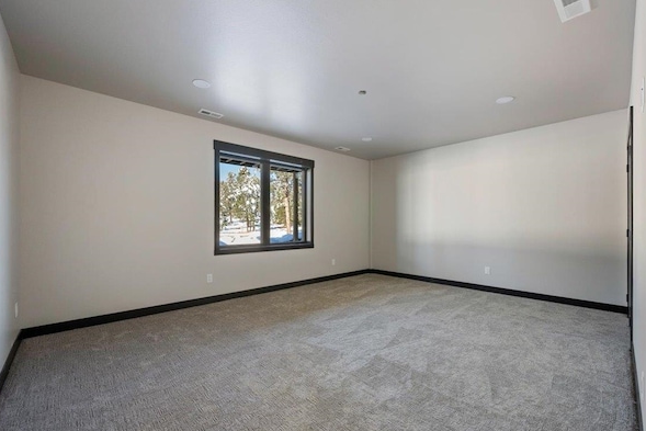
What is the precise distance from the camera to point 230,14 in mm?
2129

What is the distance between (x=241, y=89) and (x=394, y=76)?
1573mm

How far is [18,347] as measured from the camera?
8.95ft

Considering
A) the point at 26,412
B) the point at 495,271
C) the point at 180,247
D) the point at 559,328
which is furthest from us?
the point at 495,271

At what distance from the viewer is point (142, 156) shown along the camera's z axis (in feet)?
12.3

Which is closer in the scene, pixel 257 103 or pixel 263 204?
pixel 257 103

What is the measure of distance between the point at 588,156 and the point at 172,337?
5439mm

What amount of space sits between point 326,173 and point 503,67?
3.61 m

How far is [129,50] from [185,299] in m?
2.91

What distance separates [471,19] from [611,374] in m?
2.77

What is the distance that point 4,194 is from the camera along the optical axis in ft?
7.69

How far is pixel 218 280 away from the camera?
4418 mm

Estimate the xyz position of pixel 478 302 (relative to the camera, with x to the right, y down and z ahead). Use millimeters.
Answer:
(2171, 1210, 4381)

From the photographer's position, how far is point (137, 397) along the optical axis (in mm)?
1994

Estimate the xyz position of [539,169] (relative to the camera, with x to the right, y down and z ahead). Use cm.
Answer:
(311, -66, 453)

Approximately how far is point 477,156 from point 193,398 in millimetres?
5139

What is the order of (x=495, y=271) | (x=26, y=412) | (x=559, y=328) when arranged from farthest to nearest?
1. (x=495, y=271)
2. (x=559, y=328)
3. (x=26, y=412)

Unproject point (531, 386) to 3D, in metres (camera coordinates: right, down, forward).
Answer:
(1.43, 1.17, 2.15)

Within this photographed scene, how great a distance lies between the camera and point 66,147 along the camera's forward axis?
323cm

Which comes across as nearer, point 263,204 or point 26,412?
point 26,412

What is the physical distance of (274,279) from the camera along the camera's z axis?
5.12m

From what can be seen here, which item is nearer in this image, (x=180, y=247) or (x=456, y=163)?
(x=180, y=247)

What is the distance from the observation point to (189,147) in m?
4.17
